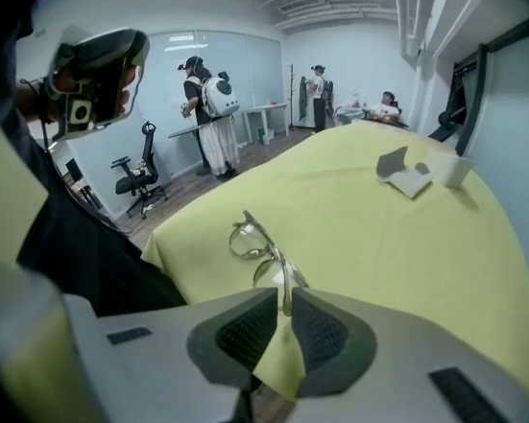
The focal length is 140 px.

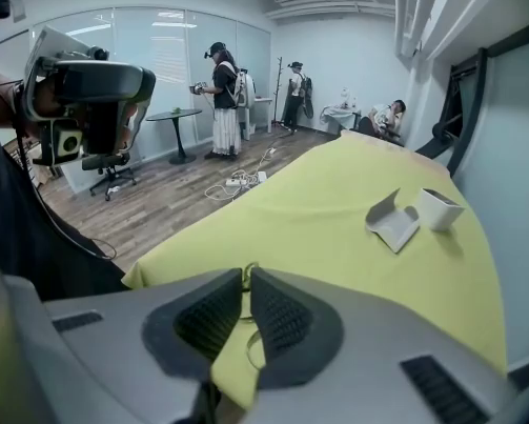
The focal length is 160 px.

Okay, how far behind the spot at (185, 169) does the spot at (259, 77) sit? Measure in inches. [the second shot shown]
33.9

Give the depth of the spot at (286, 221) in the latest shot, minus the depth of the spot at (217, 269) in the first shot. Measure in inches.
6.8

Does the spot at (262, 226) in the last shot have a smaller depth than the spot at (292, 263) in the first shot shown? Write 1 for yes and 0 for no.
0

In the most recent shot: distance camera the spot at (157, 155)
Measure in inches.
83.5

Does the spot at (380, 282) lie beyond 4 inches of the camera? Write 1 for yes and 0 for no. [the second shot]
1

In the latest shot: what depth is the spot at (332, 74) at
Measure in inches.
91.4

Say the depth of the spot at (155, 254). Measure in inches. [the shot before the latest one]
9.1

